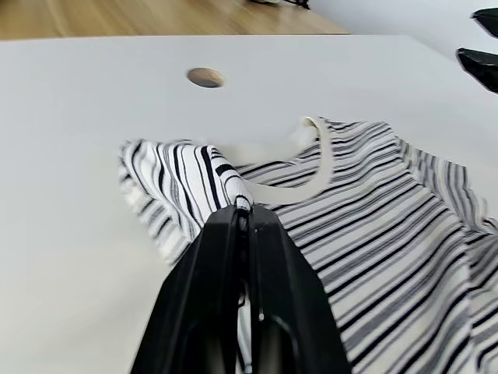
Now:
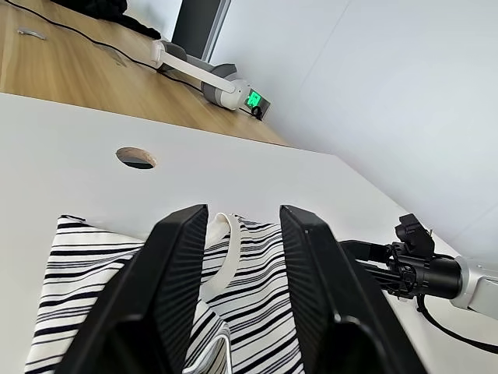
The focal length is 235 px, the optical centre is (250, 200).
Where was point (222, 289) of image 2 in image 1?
[324, 186]
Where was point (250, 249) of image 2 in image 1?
[342, 149]
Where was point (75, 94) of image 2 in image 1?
[123, 24]
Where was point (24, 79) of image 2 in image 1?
[76, 21]
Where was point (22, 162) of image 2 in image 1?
[118, 99]
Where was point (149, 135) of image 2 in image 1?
[207, 51]
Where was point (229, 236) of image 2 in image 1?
[319, 139]
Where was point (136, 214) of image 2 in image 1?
[228, 130]
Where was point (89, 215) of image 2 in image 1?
[193, 136]
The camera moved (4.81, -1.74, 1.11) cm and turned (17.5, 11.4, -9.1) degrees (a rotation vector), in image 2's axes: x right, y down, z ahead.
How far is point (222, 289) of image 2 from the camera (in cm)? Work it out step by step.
In image 1: (324, 186)
Lens distortion: small
With the camera's turn undone = (324, 186) rotated by (-17.5, -11.4, 9.1) degrees = (272, 266)
Parallax in x = 272 − 222 = 50 px
Pixels from centre = 272 − 250 = 22 px
Depth = (focal length × move right − pixels from centre × move ahead) ÷ parallax = (235 × 4.81 − 22 × 1.11) ÷ 50 = (1130.35 − 24.42) ÷ 50 = 1105.93 ÷ 50 = 22.1 cm
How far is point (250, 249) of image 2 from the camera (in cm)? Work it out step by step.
In image 1: (342, 149)
Lens distortion: small
With the camera's turn undone = (342, 149) rotated by (-17.5, -11.4, 9.1) degrees = (291, 233)
Parallax in x = 291 − 250 = 41 px
Pixels from centre = 291 − 250 = 41 px
Depth = (focal length × move right − pixels from centre × move ahead) ÷ parallax = (235 × 4.81 − 41 × 1.11) ÷ 41 = (1130.35 − 45.51) ÷ 41 = 1084.84 ÷ 41 = 26.5 cm
